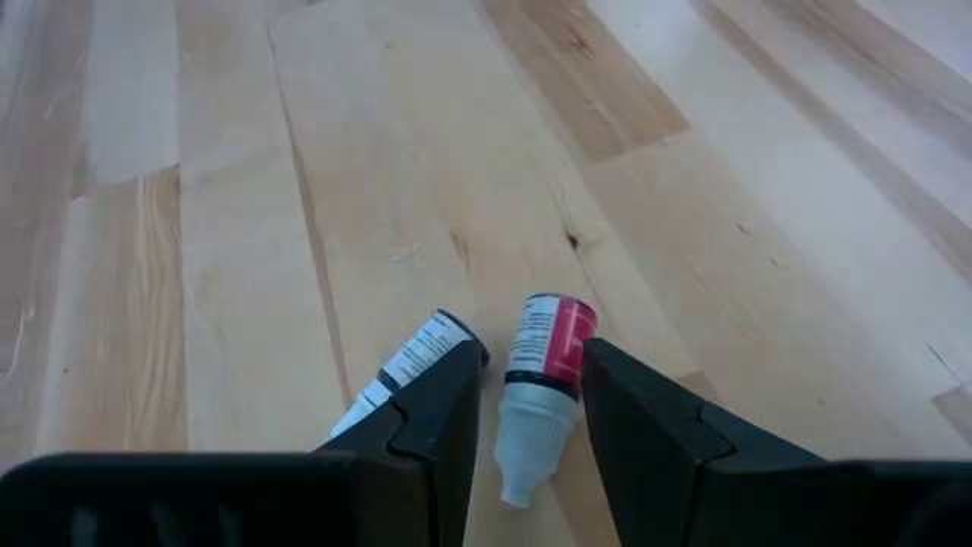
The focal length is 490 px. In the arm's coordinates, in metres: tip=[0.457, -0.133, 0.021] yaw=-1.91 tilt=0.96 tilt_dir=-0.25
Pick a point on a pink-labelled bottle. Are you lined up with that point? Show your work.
Pink-labelled bottle: at (542, 373)
Going straight down, the gripper lands at: (535, 368)
Error right in the image ≈ 0.001 m
Error up in the image ≈ -0.001 m
Image right, in the arm's axes = (cos(yaw), sin(yaw)) = (cos(-1.91), sin(-1.91)) = (-0.333, -0.943)
Image up, in the arm's axes = (-sin(yaw), cos(yaw)) = (0.943, -0.333)
Move = error right · image right + error up · image up = 0.001 · (-0.333, -0.943) + (-0.001) · (0.943, -0.333) = (-0.001, -0.001) m
Goal = tip + move = (0.457, -0.133) + (-0.001, -0.001) = (0.456, -0.134) m
Length of the move = √((-0.001)² + (-0.001)²) = 0.001 m
Lined up (within 0.02 m)? 0.001 < 0.02, so yes
